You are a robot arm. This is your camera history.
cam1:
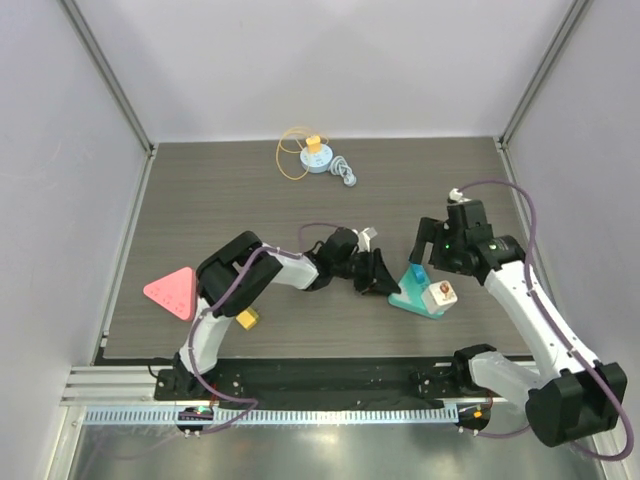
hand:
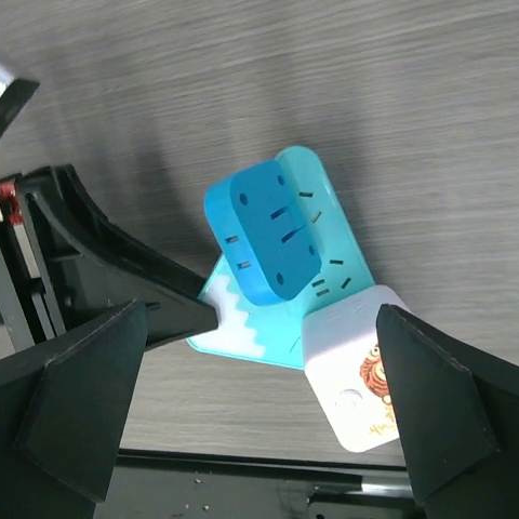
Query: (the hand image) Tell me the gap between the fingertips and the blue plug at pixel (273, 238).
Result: 2.3 inches
